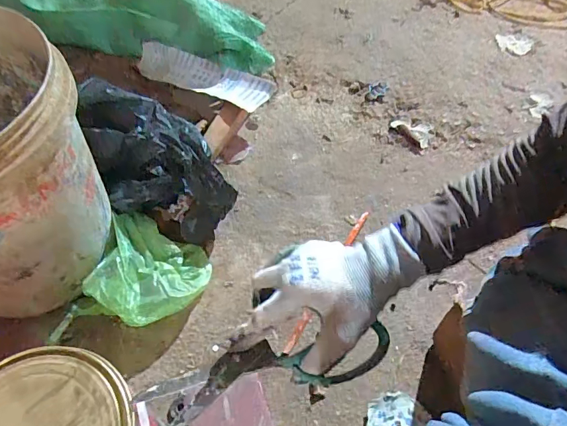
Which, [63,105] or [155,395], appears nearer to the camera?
[155,395]

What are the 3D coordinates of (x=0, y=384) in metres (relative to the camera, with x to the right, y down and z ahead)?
(-0.254, 0.155, 0.385)

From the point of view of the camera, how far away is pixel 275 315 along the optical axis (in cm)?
36.9

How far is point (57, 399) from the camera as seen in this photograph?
1.243 feet

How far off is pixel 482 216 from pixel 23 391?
1.421ft

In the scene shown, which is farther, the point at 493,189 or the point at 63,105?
the point at 63,105

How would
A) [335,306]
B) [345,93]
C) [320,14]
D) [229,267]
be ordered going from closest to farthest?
1. [335,306]
2. [229,267]
3. [345,93]
4. [320,14]

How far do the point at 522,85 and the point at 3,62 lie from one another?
3.551 ft

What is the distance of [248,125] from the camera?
0.92 metres

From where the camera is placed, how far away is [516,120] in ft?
3.17

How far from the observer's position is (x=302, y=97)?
99.2 cm

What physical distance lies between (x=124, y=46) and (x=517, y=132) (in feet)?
3.07

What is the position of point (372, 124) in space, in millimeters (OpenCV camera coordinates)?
(198, -195, 946)

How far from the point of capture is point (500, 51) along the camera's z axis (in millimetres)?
1156

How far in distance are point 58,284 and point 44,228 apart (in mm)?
129

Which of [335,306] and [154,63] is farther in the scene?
[154,63]

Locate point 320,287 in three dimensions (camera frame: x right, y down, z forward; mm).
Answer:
(32, 63, 360)

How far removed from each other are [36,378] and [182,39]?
0.79 m

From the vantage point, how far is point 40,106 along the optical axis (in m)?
0.45

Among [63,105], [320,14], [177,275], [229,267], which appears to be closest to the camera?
[63,105]

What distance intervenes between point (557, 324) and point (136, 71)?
103.1cm

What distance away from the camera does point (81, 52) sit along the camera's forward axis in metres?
1.10

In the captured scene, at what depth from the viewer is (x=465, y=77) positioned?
41.90 inches
